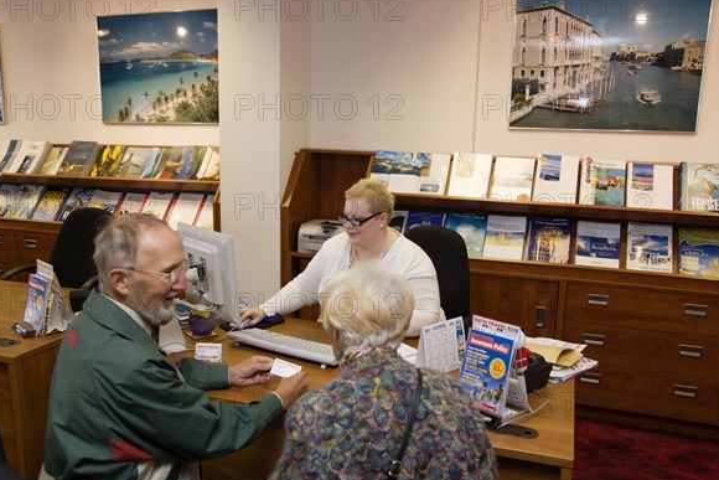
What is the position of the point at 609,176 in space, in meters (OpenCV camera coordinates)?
(1.52, -0.38, 3.57)

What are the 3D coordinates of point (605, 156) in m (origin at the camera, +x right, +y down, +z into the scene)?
(1.57, -0.53, 3.74)

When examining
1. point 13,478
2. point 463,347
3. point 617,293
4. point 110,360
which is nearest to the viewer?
point 13,478

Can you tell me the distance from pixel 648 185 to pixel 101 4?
431 cm

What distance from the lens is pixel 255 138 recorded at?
3.91 m

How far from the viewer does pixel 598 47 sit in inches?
144

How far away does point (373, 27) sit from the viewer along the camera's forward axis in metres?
4.12

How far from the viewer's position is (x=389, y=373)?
4.31 ft

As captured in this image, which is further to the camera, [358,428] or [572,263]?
[572,263]

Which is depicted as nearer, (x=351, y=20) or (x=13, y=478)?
(x=13, y=478)

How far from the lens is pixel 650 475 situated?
2908 millimetres

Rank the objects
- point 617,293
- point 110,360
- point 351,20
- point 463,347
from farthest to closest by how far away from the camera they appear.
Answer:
point 351,20 → point 617,293 → point 463,347 → point 110,360

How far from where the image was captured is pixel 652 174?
3.54 metres

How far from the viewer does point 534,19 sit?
12.3 ft

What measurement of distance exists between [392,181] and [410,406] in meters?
2.73

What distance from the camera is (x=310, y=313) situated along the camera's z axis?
4.08 m

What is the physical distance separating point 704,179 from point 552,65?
114 centimetres

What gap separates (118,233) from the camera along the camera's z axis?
1642mm

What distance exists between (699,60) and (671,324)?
1.57 meters

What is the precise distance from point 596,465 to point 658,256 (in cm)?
126

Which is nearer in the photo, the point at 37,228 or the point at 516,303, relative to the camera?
the point at 516,303

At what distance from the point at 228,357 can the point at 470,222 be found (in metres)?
2.12

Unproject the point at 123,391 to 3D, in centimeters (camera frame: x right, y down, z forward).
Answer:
(-58, 37, 145)
